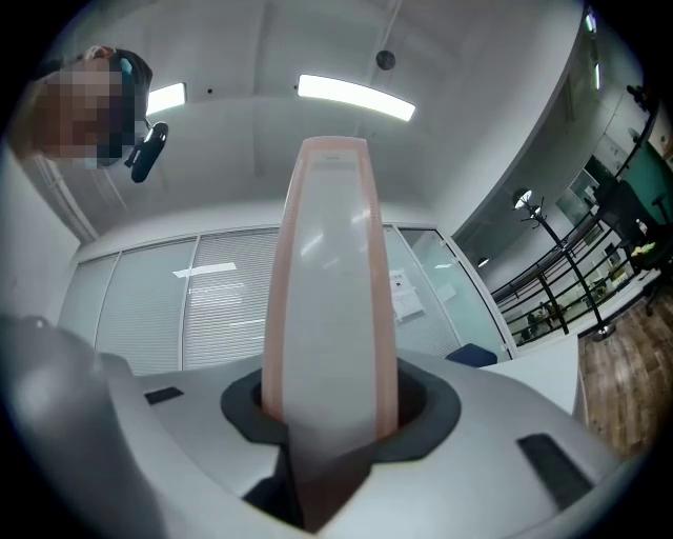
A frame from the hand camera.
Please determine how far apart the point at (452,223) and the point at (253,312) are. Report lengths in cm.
279.0
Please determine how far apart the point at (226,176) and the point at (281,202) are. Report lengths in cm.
102.0
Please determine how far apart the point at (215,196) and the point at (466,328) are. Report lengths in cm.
331.2
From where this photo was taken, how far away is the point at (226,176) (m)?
1.783
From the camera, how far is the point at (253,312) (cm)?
101.2
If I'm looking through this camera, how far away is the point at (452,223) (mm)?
2109
